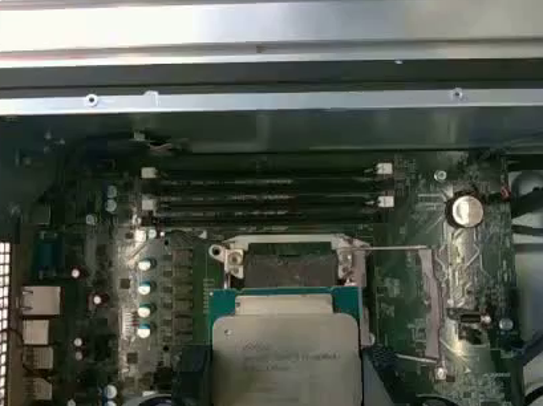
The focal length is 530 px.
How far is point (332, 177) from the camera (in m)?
0.342
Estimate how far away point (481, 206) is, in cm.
33.4
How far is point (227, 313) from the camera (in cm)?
15.6
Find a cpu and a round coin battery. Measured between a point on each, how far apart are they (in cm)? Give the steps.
Cpu: at (286, 380), depth ≈ 15.2 cm
Round coin battery: at (469, 207), depth ≈ 33.4 cm
Gap in the image plane ≈ 13.2 cm
Depth gap = 33.4 - 15.2 = 18.2 cm
Distance = √(gap in the image plane² + depth gap²) = √(13.2² + 18.2²) = 22.5 cm
